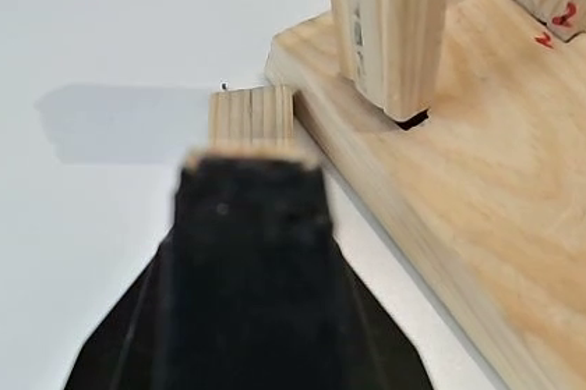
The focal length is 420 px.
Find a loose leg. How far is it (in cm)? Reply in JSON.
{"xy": [253, 113], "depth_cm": 16.5}
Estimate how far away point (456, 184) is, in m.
0.154
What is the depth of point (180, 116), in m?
0.199
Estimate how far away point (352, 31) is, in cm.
14.1
